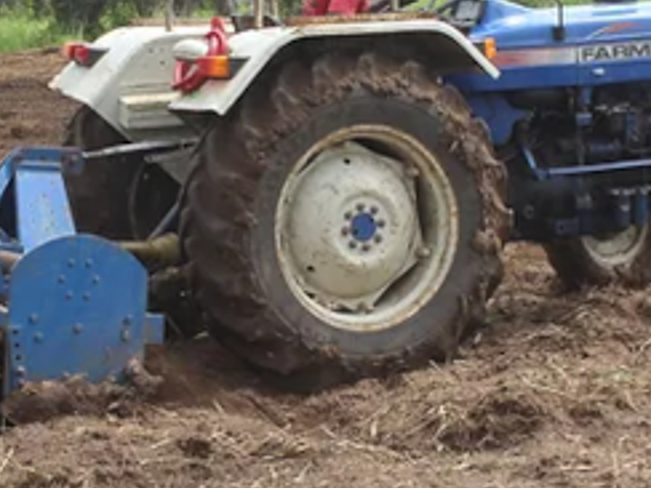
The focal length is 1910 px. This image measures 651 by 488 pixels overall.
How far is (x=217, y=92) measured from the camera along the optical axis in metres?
6.21

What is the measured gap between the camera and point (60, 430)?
559 cm

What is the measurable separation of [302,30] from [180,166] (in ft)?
3.03

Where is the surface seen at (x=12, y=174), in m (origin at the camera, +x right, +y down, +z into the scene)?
(-1.06, -0.23, 6.42)

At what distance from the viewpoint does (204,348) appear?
21.8 feet

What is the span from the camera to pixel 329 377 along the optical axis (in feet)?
20.9

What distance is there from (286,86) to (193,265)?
663 mm

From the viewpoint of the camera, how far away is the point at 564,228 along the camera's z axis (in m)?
7.49

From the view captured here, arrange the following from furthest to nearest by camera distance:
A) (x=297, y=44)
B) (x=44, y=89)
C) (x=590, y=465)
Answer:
(x=44, y=89) → (x=297, y=44) → (x=590, y=465)

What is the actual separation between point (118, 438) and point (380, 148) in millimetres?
1610

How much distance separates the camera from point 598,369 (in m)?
6.43

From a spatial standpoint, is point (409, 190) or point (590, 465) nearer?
point (590, 465)

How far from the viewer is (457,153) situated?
6.58 metres

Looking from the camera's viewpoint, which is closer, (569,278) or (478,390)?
(478,390)

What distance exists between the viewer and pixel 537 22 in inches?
285

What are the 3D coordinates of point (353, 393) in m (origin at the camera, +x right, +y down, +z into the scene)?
(0.09, 0.48, 6.24)

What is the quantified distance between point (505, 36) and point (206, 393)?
1.89 meters

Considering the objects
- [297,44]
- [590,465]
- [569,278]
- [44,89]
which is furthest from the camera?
[44,89]

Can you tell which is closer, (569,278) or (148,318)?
(148,318)

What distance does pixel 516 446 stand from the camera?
5600mm

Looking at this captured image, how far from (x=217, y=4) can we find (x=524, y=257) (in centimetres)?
2108

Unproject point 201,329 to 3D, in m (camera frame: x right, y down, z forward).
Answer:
(-0.45, 0.31, 6.90)

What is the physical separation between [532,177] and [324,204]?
1189mm
